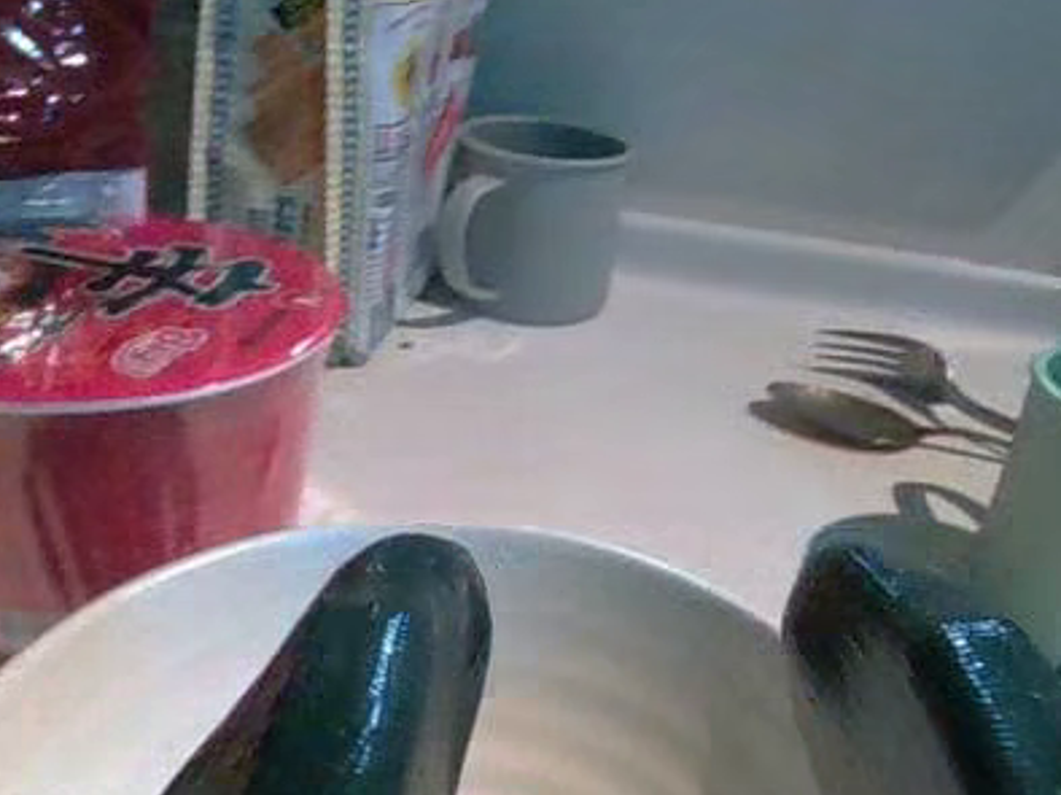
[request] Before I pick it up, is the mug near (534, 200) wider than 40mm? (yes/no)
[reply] Yes.
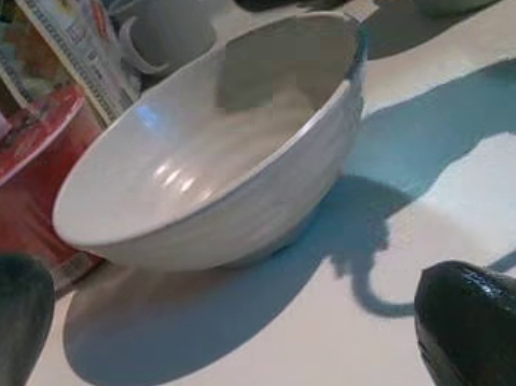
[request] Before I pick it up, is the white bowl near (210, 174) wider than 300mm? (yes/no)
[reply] No.
